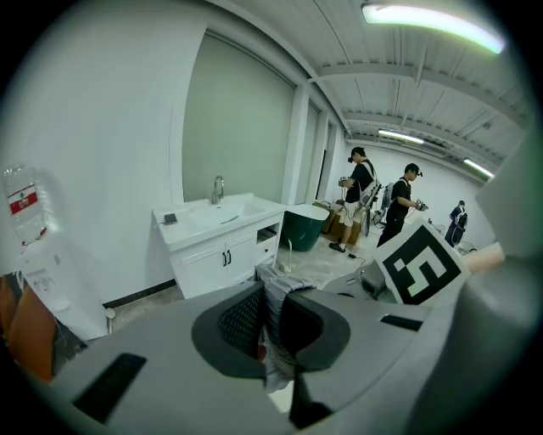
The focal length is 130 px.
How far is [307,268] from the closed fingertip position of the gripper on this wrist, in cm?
159.8

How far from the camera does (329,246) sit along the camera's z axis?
2.013 m

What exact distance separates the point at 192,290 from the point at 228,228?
1.568 ft

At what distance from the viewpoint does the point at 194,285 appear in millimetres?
688

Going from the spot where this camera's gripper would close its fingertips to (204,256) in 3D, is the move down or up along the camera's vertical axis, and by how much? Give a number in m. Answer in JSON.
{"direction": "down", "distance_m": 0.170}

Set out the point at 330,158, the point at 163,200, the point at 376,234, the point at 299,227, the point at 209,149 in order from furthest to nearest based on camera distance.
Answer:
the point at 330,158, the point at 376,234, the point at 299,227, the point at 209,149, the point at 163,200

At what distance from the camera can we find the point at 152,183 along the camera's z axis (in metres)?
0.693

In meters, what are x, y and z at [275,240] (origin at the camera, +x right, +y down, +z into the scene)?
(0.067, 0.229, 1.247)

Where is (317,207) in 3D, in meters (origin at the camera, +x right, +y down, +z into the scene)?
(0.914, -0.184, 2.289)

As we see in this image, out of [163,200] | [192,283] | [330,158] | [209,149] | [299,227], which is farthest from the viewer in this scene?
[330,158]

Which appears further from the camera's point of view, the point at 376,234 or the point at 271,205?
the point at 376,234

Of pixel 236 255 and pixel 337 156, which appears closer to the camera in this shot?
pixel 236 255

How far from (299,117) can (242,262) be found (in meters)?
2.027

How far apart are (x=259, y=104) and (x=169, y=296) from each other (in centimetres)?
219.9

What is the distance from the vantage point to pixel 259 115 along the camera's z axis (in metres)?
1.238

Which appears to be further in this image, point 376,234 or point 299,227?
point 376,234

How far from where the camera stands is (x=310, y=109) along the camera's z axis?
187.6 centimetres

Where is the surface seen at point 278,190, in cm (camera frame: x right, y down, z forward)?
(15.9, -42.0, 196.9)

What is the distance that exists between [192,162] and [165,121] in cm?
38.5

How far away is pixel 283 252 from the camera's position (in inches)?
69.95

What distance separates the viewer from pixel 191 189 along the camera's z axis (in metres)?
1.004

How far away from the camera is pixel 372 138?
2.968 meters

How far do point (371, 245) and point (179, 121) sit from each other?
3212 millimetres

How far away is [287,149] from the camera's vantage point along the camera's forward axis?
181.3 cm

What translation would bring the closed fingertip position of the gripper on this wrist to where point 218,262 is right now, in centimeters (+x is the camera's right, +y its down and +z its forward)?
(-33.5, 24.4, 67.4)

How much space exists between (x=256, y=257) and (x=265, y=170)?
3.631 ft

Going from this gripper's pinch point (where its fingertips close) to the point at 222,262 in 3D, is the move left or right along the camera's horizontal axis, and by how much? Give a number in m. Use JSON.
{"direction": "left", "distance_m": 0.315}
